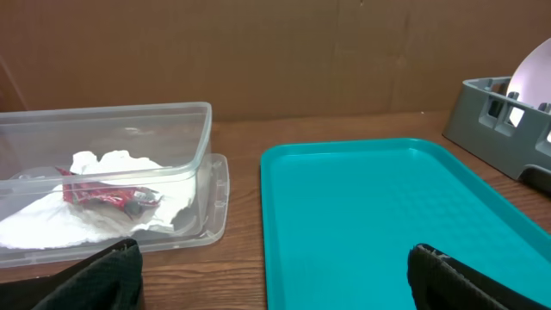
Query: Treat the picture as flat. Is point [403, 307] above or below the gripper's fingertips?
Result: Below.
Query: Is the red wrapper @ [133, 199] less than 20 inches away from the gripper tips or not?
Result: Yes.
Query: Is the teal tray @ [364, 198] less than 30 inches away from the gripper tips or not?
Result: Yes.
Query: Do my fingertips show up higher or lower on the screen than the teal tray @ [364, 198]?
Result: Lower.
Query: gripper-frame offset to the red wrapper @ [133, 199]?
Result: Left 5.6 inches; down 3.5 inches; forward 6.3 inches.
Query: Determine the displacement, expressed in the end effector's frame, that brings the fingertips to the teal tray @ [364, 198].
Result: Right 4.6 inches; down 5.6 inches; forward 9.5 inches.
